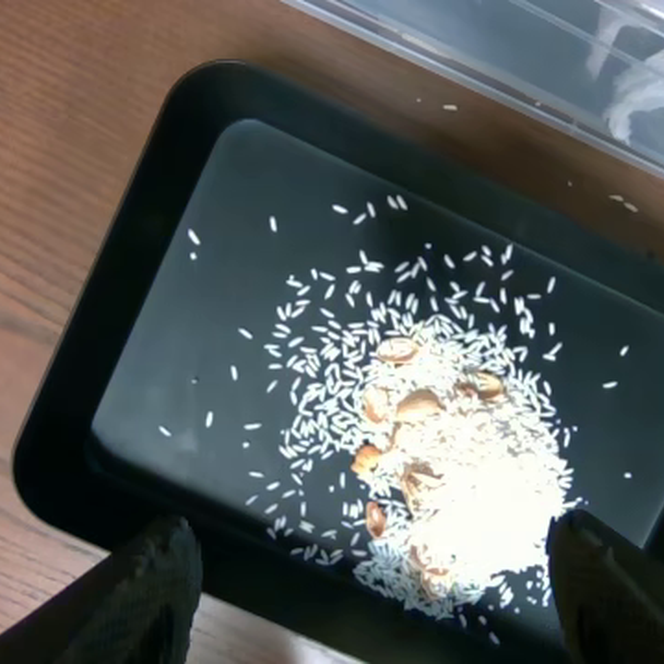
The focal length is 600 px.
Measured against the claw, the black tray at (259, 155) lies left.
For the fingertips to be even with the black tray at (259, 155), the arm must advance 189mm.
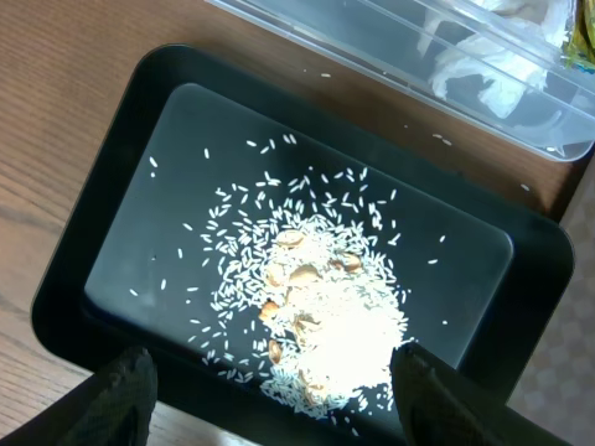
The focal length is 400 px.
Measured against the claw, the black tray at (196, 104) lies left.
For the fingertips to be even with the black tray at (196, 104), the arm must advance 189mm.
